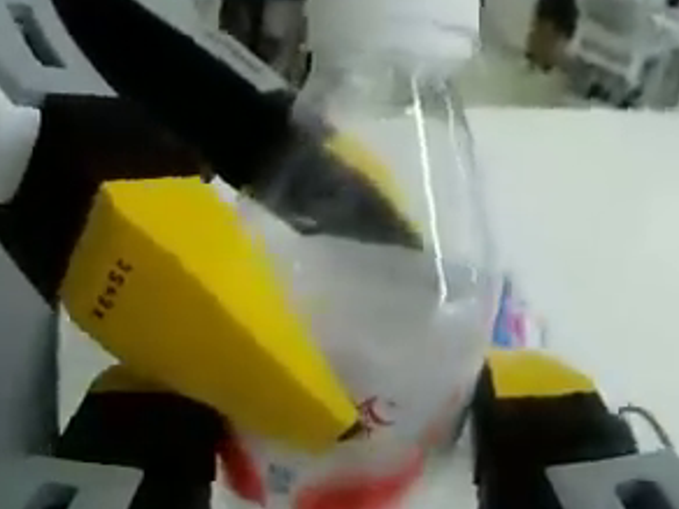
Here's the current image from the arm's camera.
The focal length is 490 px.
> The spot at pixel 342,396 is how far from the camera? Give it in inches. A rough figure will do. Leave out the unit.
3
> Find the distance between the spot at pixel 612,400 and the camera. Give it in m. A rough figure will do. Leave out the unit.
0.30
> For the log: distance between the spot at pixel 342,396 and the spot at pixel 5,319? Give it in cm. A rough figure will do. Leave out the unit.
28
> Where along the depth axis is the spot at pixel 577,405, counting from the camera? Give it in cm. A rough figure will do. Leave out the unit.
9
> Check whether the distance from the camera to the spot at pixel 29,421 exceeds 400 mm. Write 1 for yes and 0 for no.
0
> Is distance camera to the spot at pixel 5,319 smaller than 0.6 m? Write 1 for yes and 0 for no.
1
